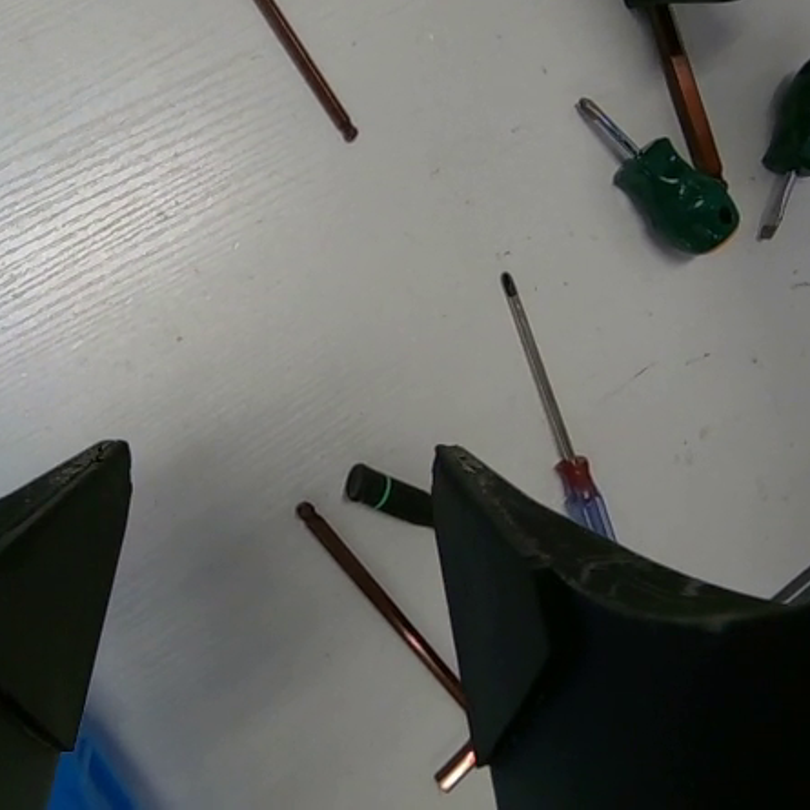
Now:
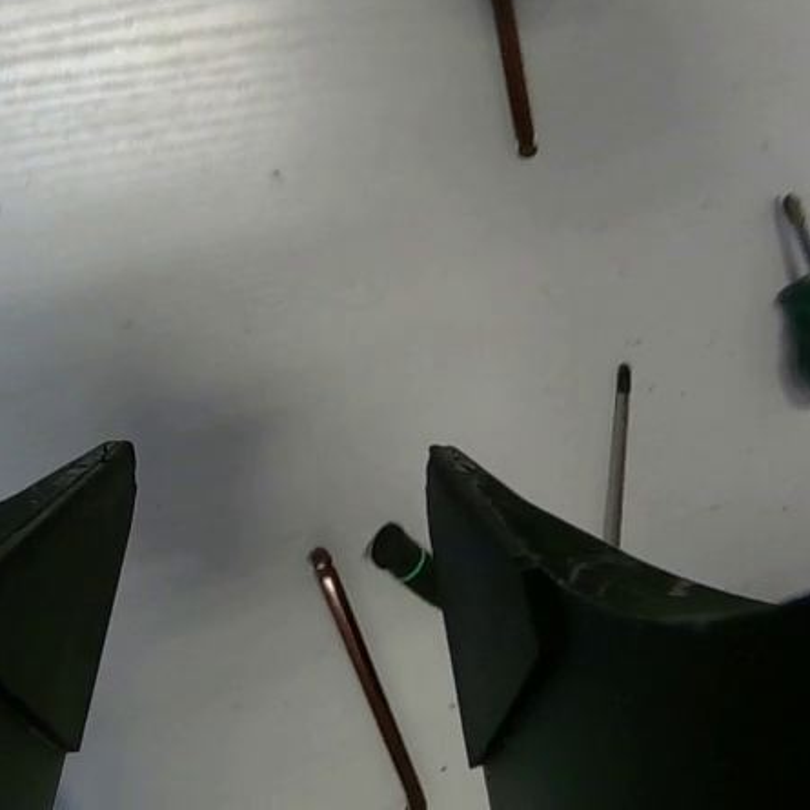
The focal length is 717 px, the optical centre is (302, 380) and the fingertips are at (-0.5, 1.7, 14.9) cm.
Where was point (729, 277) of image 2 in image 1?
[563, 178]
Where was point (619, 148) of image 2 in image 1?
[425, 109]
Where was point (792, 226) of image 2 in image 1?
[597, 122]
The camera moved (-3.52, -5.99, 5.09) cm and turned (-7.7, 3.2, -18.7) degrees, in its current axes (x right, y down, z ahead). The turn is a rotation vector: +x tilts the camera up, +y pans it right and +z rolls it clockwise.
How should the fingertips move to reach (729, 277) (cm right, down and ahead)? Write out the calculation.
In image 1: (563, 178)
Lens distortion: small
Without the rotation = (563, 178) rotated by (7.7, -3.2, 18.7) degrees = (596, 168)
Parallax in x = 596 - 729 = -133 px
Pixels from centre = 596 - 302 = 294 px
Depth = (focal length * move right - pixels from centre * move ahead) / parallax = (717 * (-3.52) - 294 * 5.09) / (-133) = (-2523.84 - 1496.46) / (-133) = -4020.3 / (-133) = 30.2 cm
Right of the camera ≈ 18.2 cm
Down from the camera ≈ -4.4 cm
From the fingertips = (right, down, depth) - fingertips = (18.2, -4.4, 30.2) - (-0.5, 1.7, 14.9) = (18.7, -6.1, 15.3) cm
Would closing now pinch that exact spot? no
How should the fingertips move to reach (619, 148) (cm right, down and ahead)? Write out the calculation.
In image 1: (425, 109)
Lens distortion: small
Without the rotation = (425, 109) rotated by (7.7, -3.2, 18.7) degrees = (491, 49)
Parallax in x = 491 - 619 = -128 px
Pixels from centre = 491 - 302 = 189 px
Depth = (focal length * move right - pixels from centre * move ahead) / parallax = (717 * (-3.52) - 189 * 5.09) / (-128) = (-2523.84 - 962.01) / (-128) = -3485.85 / (-128) = 27.2 cm
Right of the camera = (x - centre x) * depth / focal length = (619 - 302) * 27.2 / 717 = 12.0 cm
Down from the camera = (y - centre y) * depth / focal length = (148 - 380) * 27.2 / 717 = -8.8 cm
From the fingertips = (right, down, depth) - fingertips = (12.0, -8.8, 27.2) - (-0.5, 1.7, 14.9) = (12.5, -10.5, 12.3) cm
Would closing now pinch that exact spot? no
